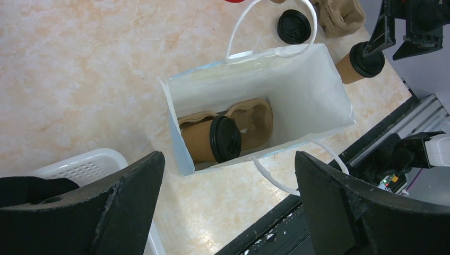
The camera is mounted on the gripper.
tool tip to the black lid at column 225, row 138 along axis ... 16.2 cm.
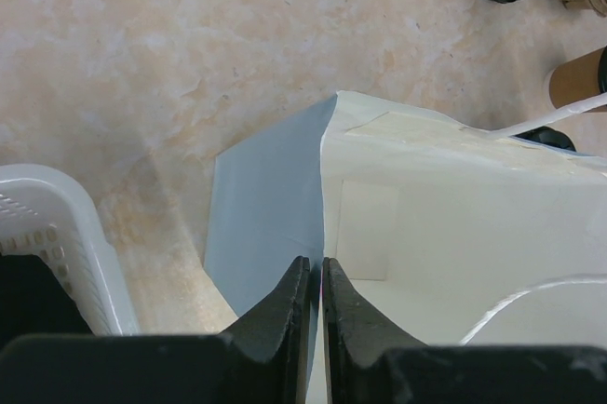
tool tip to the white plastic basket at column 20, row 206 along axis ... 10.5 cm.
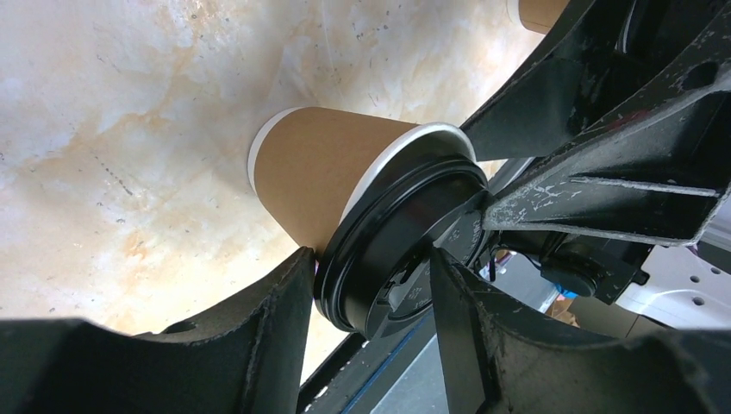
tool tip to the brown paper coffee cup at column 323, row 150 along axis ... 3.5 cm.
